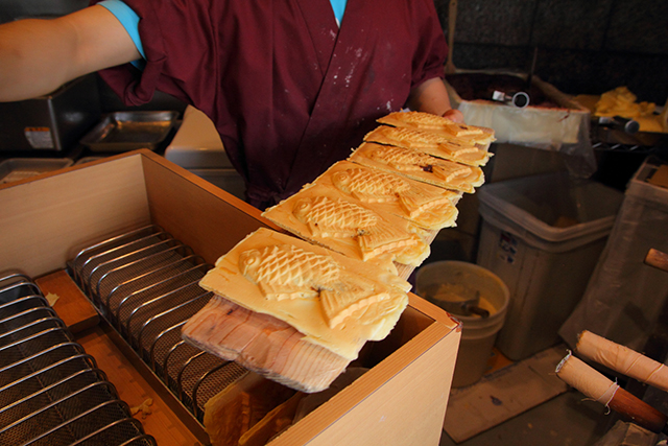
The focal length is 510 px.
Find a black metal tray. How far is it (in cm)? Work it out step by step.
Location: (129, 131)
Opposite edges: (81, 140), (174, 122)
Size in the image = sqrt((174 - 81)^2 + (140 - 122)^2) = 95 px
True size: about 26.3 cm
Distance from the camera = focal length * true size / size in the image = 510 * 26.3 / 95 = 141.2 cm
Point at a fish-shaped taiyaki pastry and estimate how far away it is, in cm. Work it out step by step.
Location: (355, 227)
Opposite edges: (294, 205), (427, 252)
Size in the image = sqrt((427 - 294)^2 + (252 - 205)^2) = 141 px
True size: about 16.2 cm
Distance from the camera = focal length * true size / size in the image = 510 * 16.2 / 141 = 58.6 cm
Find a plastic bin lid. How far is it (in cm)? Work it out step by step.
Location: (550, 206)
Opposite edges: (480, 203), (618, 209)
Size in the image = sqrt((618 - 480)^2 + (209 - 203)^2) = 138 px
True size: about 36.2 cm
Distance from the camera = focal length * true size / size in the image = 510 * 36.2 / 138 = 133.8 cm
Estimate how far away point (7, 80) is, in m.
0.611
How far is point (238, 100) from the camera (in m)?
0.820
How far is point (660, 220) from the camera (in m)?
1.041
